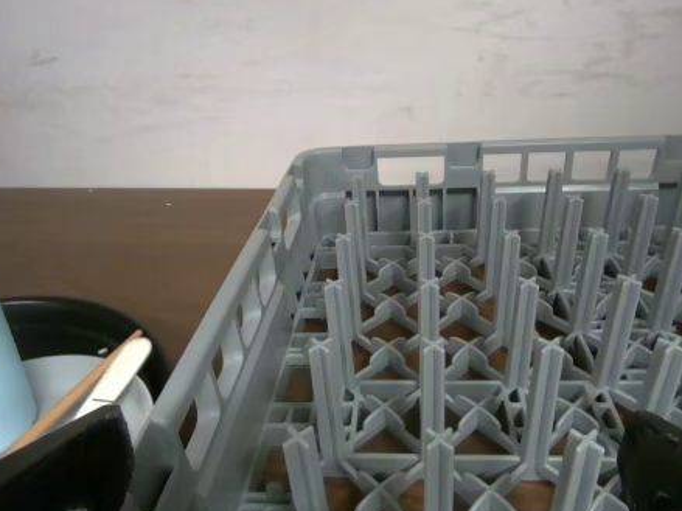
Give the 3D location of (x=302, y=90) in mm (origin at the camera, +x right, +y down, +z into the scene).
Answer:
(-45, -195, 597)

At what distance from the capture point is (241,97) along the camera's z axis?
0.617 m

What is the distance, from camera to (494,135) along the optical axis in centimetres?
57.7

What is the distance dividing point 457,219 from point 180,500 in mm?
348

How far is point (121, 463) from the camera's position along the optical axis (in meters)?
0.095

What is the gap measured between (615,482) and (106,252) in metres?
0.509

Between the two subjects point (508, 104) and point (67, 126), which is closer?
point (508, 104)

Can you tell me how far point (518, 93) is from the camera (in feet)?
1.801

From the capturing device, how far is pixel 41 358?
0.392 metres

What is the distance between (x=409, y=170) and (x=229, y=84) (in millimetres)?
267

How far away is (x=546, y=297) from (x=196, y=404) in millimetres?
272

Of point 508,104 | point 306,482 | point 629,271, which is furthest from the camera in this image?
point 508,104

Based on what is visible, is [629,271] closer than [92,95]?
Yes

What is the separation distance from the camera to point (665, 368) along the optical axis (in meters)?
0.241

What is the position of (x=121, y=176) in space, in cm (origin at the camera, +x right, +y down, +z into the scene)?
(-30.0, -10.9, 70.7)

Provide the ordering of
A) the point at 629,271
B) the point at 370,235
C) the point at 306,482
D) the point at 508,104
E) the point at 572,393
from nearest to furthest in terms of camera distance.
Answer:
the point at 306,482
the point at 572,393
the point at 629,271
the point at 370,235
the point at 508,104

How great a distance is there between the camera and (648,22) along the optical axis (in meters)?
0.489

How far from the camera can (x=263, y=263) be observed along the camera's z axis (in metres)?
0.321

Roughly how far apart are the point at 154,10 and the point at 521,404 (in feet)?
1.877

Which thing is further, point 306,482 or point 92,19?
point 92,19

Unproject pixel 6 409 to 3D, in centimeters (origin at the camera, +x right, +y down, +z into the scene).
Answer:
(-19.5, 9.0, 30.5)

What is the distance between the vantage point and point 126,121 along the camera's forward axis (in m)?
0.663

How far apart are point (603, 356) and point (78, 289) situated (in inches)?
17.74
